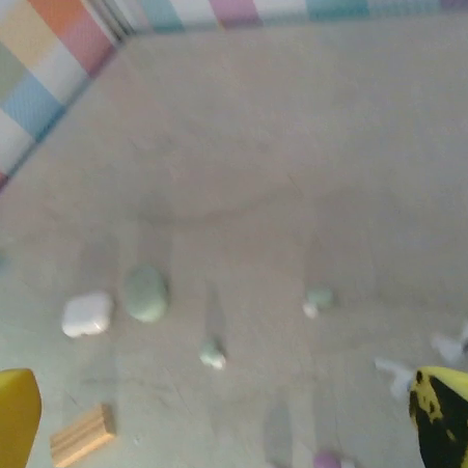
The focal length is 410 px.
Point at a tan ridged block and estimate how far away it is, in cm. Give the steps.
Location: (82, 435)
Edge pixels: (52, 458), (113, 416)
Span in the image = sqrt((113 - 52)^2 + (458 - 416)^2) = 74 px
Real span ≈ 6.4 cm
Distance = focal length * real span / span in the image = 410 * 6.4 / 74 = 35.5 cm
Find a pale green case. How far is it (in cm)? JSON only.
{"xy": [146, 293], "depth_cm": 39.3}
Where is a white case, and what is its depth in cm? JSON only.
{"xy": [88, 313], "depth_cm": 42.2}
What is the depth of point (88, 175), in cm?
60.1
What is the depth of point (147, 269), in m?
0.412
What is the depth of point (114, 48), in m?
0.859
